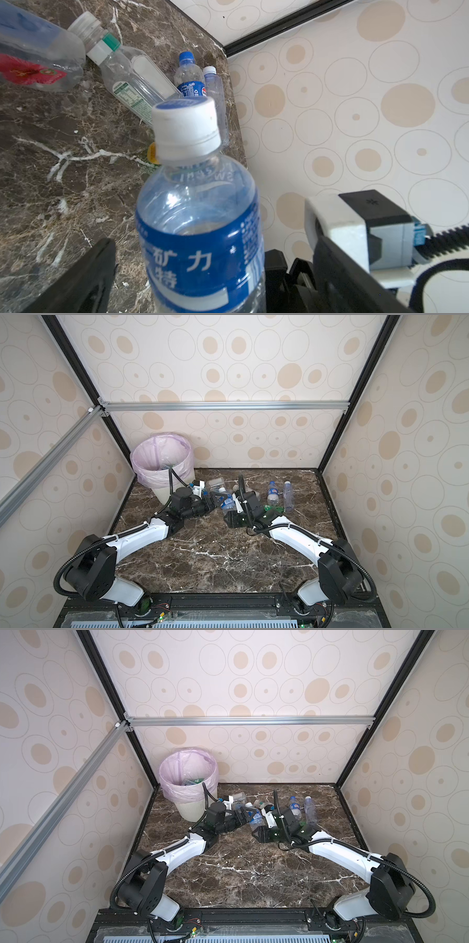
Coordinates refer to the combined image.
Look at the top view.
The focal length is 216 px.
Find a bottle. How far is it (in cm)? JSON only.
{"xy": [197, 234], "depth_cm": 8.6}
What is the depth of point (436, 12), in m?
0.53
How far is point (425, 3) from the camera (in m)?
0.54
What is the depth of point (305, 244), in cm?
64.8
